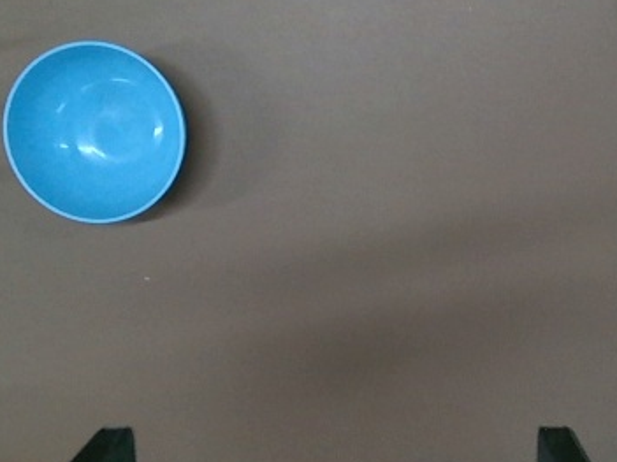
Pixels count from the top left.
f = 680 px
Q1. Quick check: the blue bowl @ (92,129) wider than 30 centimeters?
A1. No.

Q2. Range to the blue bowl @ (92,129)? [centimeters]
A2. 54 centimeters.

